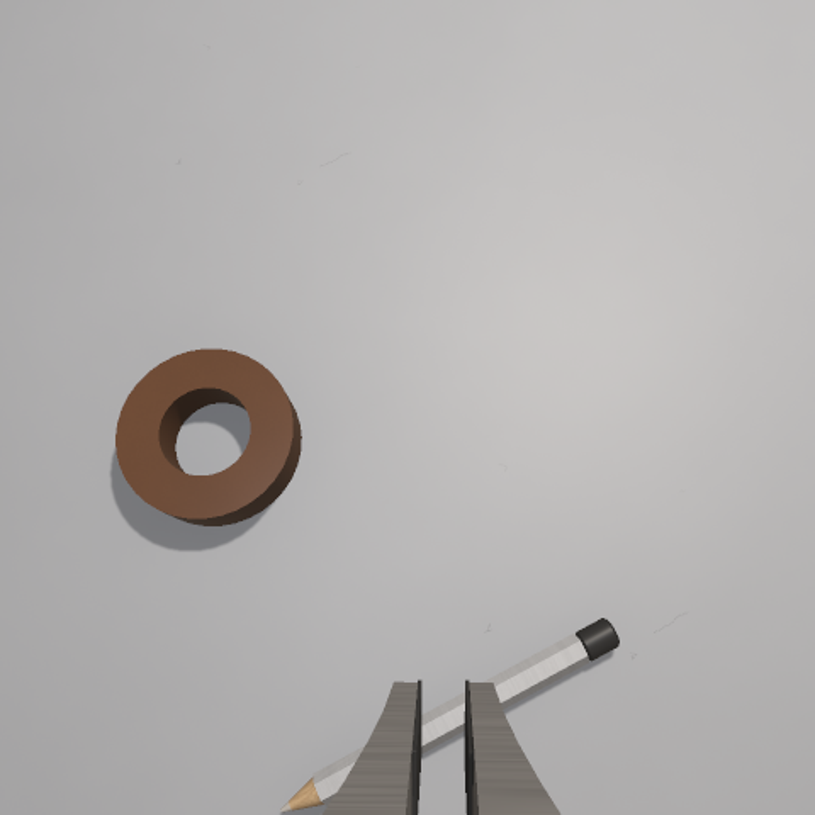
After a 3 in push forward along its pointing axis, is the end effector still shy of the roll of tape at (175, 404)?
yes
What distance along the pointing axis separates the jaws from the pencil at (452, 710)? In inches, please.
3.7 in
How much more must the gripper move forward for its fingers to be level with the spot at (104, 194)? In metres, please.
0.175 m
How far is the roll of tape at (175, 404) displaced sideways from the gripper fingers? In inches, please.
left 3.8 in
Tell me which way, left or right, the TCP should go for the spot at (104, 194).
left
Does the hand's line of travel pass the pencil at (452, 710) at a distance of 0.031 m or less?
no
